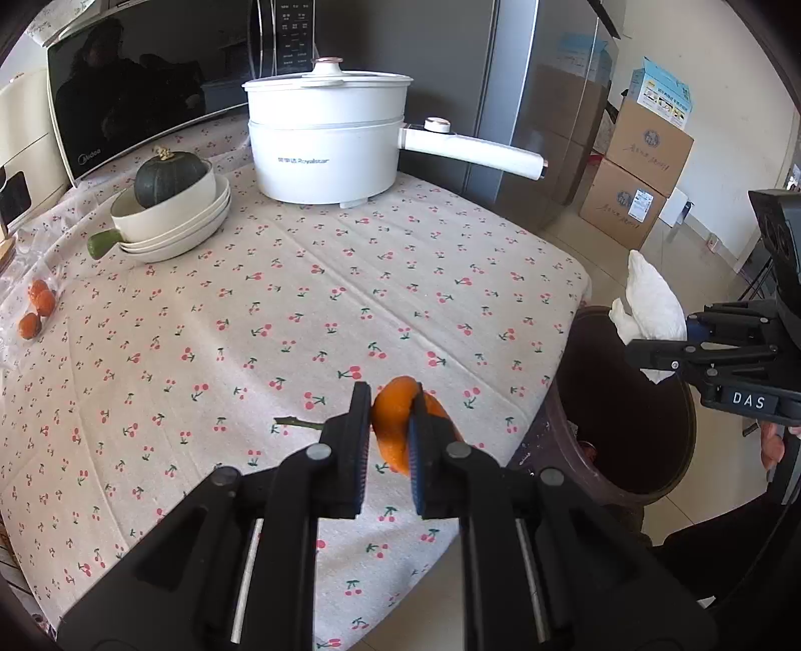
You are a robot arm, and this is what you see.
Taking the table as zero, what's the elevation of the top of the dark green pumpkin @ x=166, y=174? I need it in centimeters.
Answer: 11.5
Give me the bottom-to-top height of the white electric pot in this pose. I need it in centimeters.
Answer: 17.5
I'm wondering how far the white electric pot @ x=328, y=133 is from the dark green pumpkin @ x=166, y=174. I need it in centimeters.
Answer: 19.8
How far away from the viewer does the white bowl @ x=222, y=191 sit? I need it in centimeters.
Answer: 32.6
